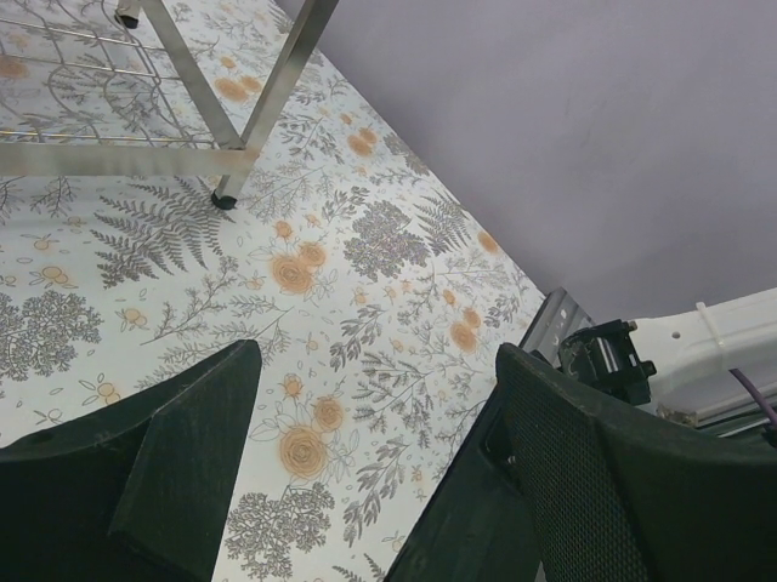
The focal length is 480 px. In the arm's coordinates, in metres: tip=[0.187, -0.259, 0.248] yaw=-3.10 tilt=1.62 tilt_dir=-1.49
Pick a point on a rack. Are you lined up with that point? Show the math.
Rack: at (225, 152)
Where the gripper would land, going straight down: (167, 535)
Offset right in the picture ≈ -0.060 m (measured parallel to the ground, though from here the point appears right of the landing spot)
Offset up in the picture ≈ 0.264 m
Picture right, in the arm's axes = (cos(yaw), sin(yaw)) = (cos(-3.10), sin(-3.10)) = (-0.999, -0.042)
Picture up, in the arm's axes = (-sin(yaw), cos(yaw)) = (0.042, -0.999)
Move = offset right · picture right + offset up · picture up = -0.060 · (-0.999, -0.042) + 0.264 · (0.042, -0.999) = (0.071, -0.261) m
Target = tip + move = (0.187, -0.259) + (0.071, -0.261) = (0.258, -0.520) m
Length of the move = √(0.071² + (-0.261)²) = 0.270 m
Lined up (within 0.02 m)? 0.270 ≥ 0.02, so no
